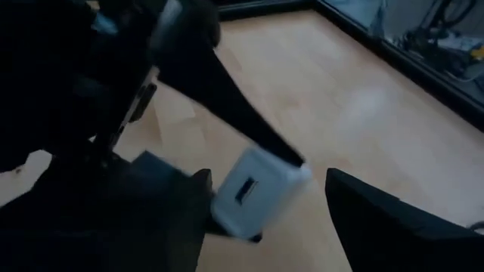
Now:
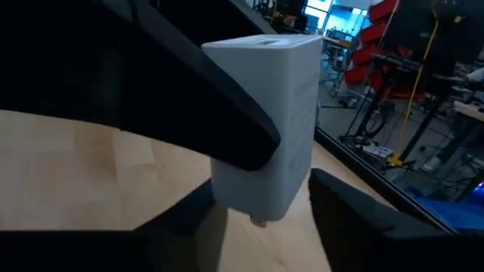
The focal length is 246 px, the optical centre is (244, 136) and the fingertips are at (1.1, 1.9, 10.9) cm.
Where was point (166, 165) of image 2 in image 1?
[208, 116]
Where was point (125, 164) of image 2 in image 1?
[168, 120]
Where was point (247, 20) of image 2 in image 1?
out of view
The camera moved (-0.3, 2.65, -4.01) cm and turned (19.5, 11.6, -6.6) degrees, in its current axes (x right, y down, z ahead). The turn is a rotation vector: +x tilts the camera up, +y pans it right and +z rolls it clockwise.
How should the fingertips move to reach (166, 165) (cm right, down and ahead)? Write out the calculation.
Same point in image 1: (208, 116)
Lens distortion: small
With the camera's turn undone = (208, 116) rotated by (-19.5, -11.6, 6.6) degrees = (150, 195)
Parallax in y = 195 - 165 = 30 px
Pixels from centre = 195 - 136 = 59 px
Depth = (focal length × move down - pixels from centre × move ahead) / parallax = (246 × 2.65 - 59 × (-4.01)) / 30 = (651.9 - (-236.59)) / 30 = 888.49 / 30 = 29.6 cm
Right of the camera = (x - centre x) × depth / focal length = (166 - 244) × 29.6 / 246 = -9.4 cm
Down from the camera = (y - centre y) × depth / focal length = (165 - 136) × 29.6 / 246 = 3.5 cm
From the fingertips = (right, down, depth) - fingertips = (-9.4, 3.5, 29.6) - (1.1, 1.9, 10.9) = (-10.5, 1.6, 18.7) cm
Between the fingers? no
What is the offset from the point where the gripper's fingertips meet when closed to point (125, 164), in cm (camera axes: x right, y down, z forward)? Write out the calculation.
Same point in image 1: (168, 120)
Lens distortion: small
With the camera's turn undone = (168, 120) rotated by (-19.5, -11.6, 6.6) degrees = (103, 195)
Parallax in y = 195 - 164 = 31 px
Pixels from centre = 195 - 136 = 59 px
Depth = (focal length × move down - pixels from centre × move ahead) / parallax = (246 × 2.65 - 59 × (-4.01)) / 31 = (651.9 - (-236.59)) / 31 = 888.49 / 31 = 28.7 cm
Right of the camera ≈ -14.1 cm
Down from the camera ≈ 3.3 cm
From the fingertips = (right, down, depth) - fingertips = (-14.1, 3.3, 28.7) - (1.1, 1.9, 10.9) = (-15.2, 1.4, 17.8) cm
Between the fingers? no
